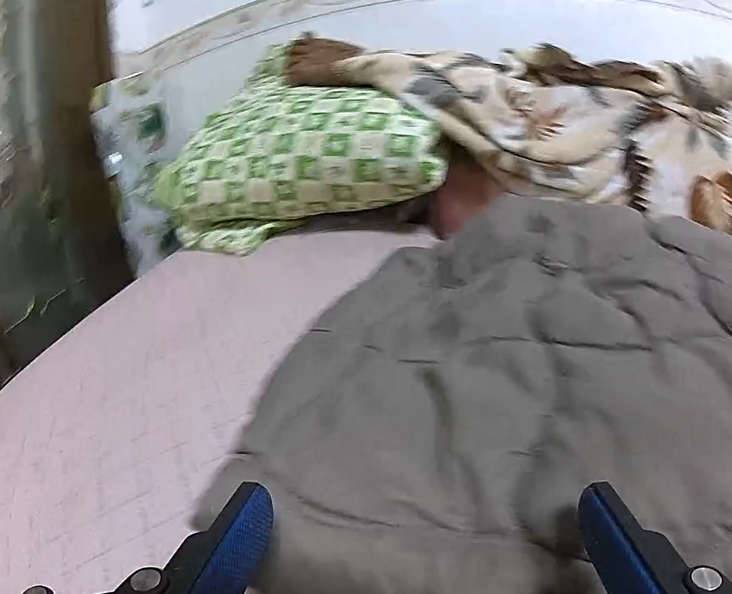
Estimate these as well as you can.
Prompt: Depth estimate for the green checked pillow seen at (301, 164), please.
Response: 65.9cm

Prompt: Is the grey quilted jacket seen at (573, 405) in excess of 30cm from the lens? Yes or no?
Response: No

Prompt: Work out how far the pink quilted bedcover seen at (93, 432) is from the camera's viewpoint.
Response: 32.1cm

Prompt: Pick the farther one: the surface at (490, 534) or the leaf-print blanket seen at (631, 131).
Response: The leaf-print blanket seen at (631, 131)

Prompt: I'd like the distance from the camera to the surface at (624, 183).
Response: 57.9cm

